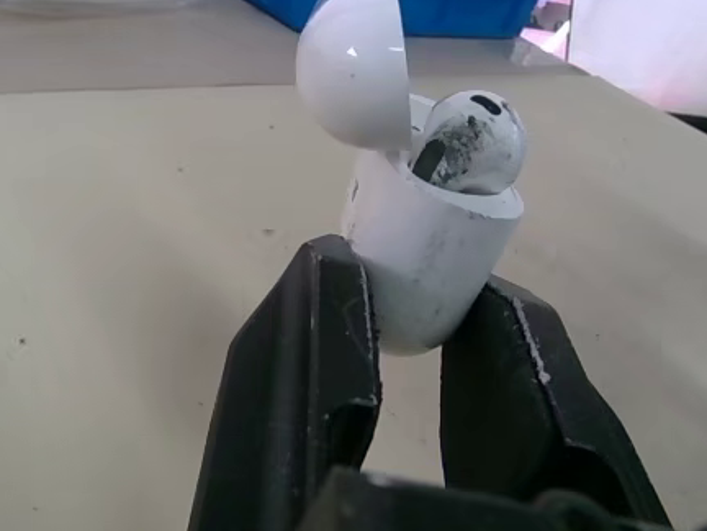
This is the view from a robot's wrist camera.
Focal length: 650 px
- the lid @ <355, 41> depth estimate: 7.1 centimeters.
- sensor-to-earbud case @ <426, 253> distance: 7.5 centimeters.
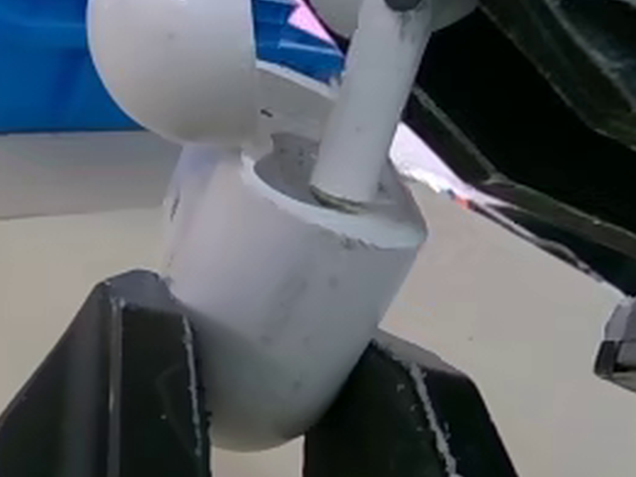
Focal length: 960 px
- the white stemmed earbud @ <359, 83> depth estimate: 7.5 centimeters.
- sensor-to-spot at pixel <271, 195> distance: 7.7 centimeters.
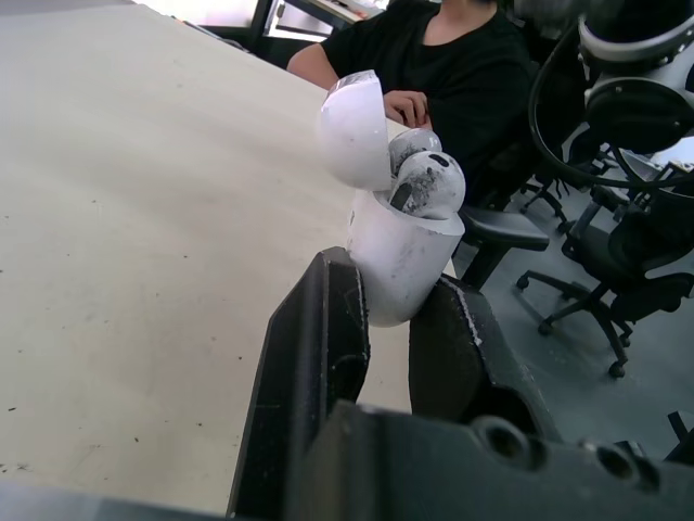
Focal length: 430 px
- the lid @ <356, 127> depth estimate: 7.4 centimeters.
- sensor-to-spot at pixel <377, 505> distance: 3.9 centimeters.
